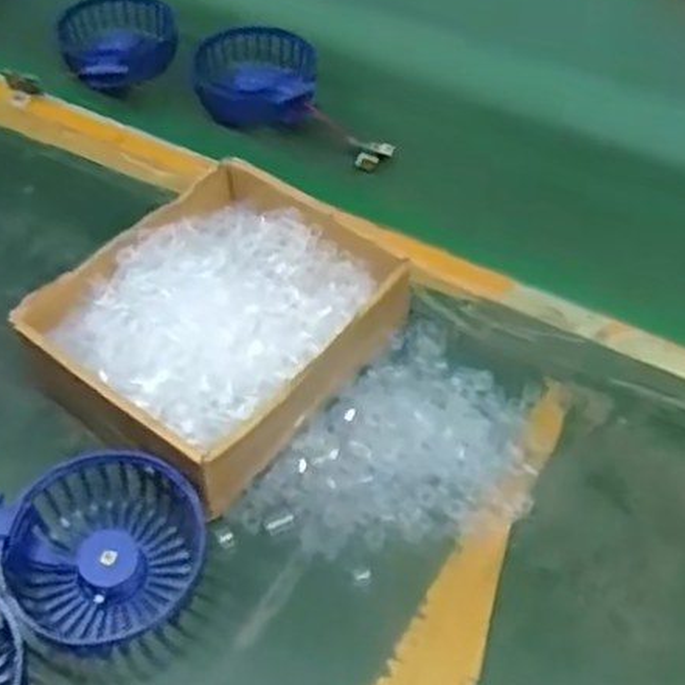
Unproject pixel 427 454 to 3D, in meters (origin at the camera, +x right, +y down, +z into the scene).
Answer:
(0.041, 0.054, 0.465)

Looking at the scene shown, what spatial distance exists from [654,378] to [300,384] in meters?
0.193

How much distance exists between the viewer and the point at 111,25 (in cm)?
67.7

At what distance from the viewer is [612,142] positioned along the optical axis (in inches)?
34.58

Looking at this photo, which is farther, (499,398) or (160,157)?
(160,157)

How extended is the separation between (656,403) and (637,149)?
45.1 cm

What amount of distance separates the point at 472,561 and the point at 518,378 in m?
0.108

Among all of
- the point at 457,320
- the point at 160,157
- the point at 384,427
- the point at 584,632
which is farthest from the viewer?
the point at 160,157

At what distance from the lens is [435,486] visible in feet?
1.500

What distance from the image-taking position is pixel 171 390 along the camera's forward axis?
1.430ft

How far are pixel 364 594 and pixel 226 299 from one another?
0.520 feet

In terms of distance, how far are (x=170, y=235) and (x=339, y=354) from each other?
117 mm

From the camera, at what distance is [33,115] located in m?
0.643

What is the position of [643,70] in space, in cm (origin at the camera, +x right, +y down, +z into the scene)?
(27.3, -24.7, 84.9)

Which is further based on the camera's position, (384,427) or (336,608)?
(384,427)

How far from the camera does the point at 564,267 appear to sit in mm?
921

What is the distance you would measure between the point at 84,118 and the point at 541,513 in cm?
40.7

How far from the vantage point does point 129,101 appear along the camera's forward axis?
656 mm

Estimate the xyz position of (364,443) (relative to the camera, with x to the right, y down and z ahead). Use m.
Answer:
(0.010, 0.050, 0.467)

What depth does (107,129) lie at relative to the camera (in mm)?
628

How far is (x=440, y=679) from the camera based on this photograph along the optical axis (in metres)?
0.409

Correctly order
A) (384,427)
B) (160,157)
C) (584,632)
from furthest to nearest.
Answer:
1. (160,157)
2. (384,427)
3. (584,632)
